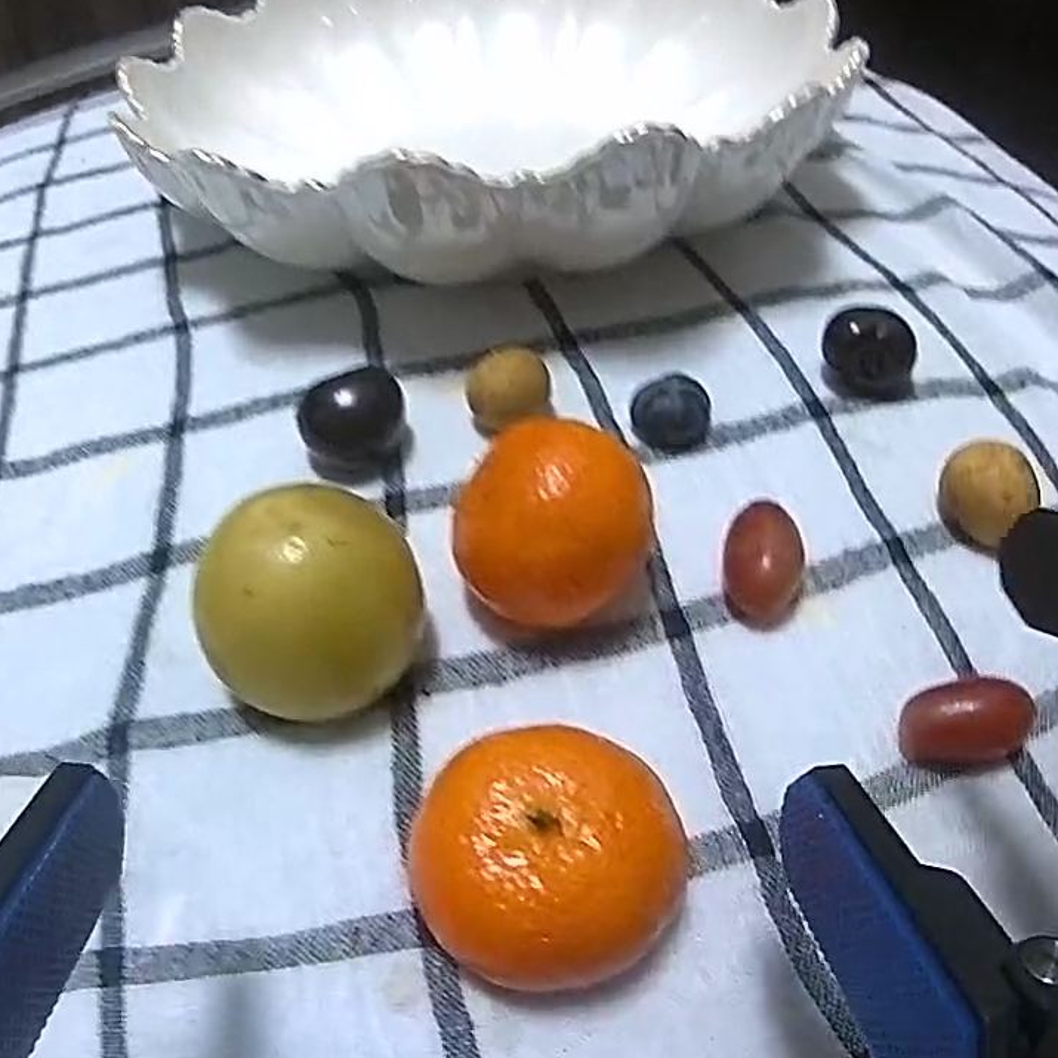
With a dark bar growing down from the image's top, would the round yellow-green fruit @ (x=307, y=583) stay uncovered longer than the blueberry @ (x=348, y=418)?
yes

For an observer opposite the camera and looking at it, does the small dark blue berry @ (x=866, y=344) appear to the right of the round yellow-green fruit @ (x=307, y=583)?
no

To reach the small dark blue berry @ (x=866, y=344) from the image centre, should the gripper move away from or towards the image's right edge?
towards

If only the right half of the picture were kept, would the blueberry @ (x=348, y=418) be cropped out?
yes

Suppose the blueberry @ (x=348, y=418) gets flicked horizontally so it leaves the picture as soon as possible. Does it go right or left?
left

